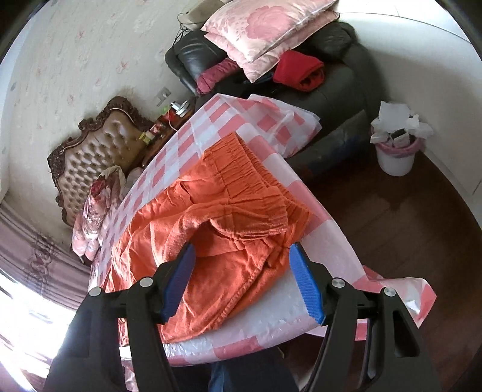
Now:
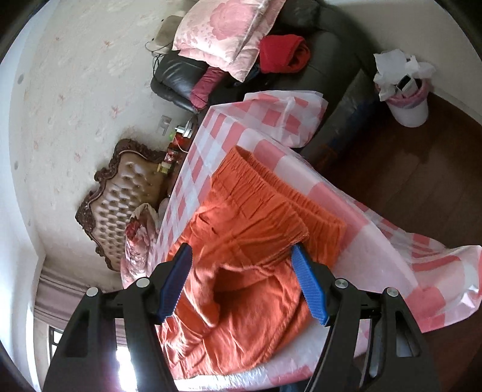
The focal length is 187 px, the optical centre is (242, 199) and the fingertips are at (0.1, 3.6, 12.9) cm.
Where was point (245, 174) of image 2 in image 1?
[239, 159]
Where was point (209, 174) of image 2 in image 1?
[198, 152]
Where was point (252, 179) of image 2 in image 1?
[244, 164]
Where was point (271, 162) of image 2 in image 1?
[262, 155]
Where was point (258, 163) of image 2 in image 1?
[250, 152]
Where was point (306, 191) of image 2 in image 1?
[287, 183]
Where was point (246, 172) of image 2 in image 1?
[241, 157]
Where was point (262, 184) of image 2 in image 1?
[251, 171]
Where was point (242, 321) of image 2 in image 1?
[198, 286]
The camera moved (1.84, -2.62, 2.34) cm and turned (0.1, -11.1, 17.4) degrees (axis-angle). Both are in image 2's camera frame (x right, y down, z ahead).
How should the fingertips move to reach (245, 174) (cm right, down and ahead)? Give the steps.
Match in image 1: (239, 159)
Lens distortion: small
Without the rotation = (239, 159) rotated by (-0.1, 11.1, -17.4) degrees = (263, 156)
Parallax in x = 263 - 245 = 18 px
Pixels from centre = 263 - 242 = 21 px
Depth = (focal length * move right - pixels from centre * move ahead) / parallax = (187 * 1.84 - 21 * 2.34) / 18 = (344.08 - 49.14) / 18 = 294.94 / 18 = 16.4 cm
Right of the camera = (x - centre x) * depth / focal length = (245 - 242) * 16.4 / 187 = 0.3 cm
Down from the camera = (y - centre y) * depth / focal length = (174 - 199) * 16.4 / 187 = -2.2 cm
From the fingertips = (right, down, depth) - fingertips = (0.3, -2.2, 16.4) - (0.1, 3.6, 12.9) = (0.2, -5.8, 3.5) cm
Would closing now pinch that exact spot? no
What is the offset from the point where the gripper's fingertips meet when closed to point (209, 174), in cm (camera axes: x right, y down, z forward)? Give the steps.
Match in image 1: (198, 152)
Lens distortion: too large to triangulate
Estimated depth ≈ 33.9 cm
Right of the camera ≈ -6.1 cm
Down from the camera ≈ -4.7 cm
From the fingertips = (right, down, depth) - fingertips = (-6.1, -4.7, 33.9) - (0.1, 3.6, 12.9) = (-6.2, -8.3, 21.0) cm
Would closing now pinch that exact spot? no
